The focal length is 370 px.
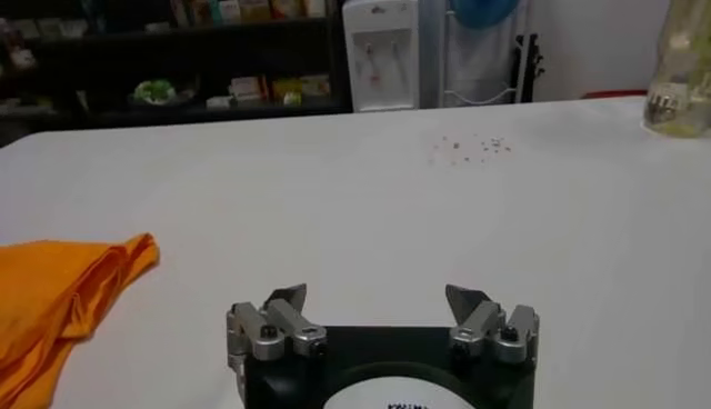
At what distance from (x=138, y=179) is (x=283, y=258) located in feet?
1.07

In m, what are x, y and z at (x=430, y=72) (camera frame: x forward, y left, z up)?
(1.851, -0.357, 0.684)

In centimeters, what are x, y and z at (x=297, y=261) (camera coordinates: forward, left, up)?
(35.6, 6.0, -5.1)

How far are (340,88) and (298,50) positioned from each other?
0.31m

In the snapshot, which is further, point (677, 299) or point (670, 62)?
point (670, 62)

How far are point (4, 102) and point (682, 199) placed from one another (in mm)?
3169

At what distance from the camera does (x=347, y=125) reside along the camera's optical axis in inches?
24.76

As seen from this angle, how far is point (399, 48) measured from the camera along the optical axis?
1.49 metres

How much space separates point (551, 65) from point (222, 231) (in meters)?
1.89

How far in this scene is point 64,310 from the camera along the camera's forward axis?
1.020 ft

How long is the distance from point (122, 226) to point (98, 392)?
235mm

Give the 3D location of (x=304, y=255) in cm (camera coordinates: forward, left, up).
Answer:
(36.2, 5.4, -4.6)

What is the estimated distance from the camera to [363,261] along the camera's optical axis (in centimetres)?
34.6

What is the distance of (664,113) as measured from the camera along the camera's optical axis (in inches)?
18.72

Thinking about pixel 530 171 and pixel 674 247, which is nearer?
pixel 674 247

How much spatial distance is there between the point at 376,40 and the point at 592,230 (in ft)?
4.38

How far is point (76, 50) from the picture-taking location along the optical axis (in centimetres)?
200.4

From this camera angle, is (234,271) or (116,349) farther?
(234,271)

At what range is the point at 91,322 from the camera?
12.25 inches

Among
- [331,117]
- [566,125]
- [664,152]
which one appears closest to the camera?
[664,152]

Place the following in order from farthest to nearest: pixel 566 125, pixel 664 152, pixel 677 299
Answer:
pixel 566 125, pixel 664 152, pixel 677 299

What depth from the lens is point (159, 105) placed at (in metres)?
1.87

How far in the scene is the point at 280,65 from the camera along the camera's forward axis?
1.93m
